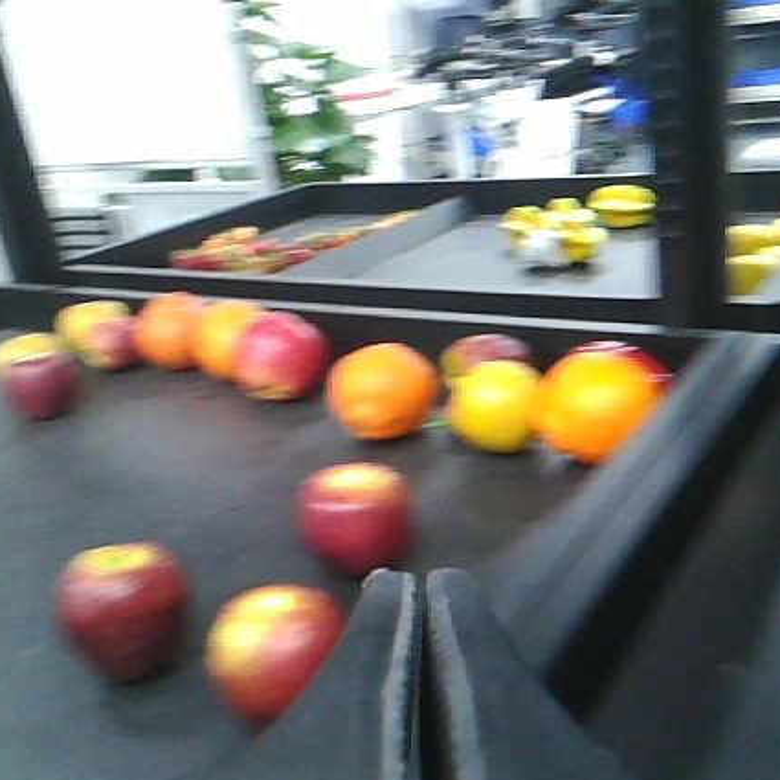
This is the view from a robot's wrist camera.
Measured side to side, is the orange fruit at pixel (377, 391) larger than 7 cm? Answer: Yes.
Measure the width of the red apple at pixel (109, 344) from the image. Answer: ~6.5 cm.
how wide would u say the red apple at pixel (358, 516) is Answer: ~8.2 cm.
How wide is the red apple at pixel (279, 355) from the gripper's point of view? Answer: ~10.0 cm.
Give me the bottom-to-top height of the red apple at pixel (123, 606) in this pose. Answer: ~8.0 cm.
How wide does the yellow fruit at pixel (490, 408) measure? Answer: ~7.4 cm.
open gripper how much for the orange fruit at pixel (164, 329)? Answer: ~7.8 cm.
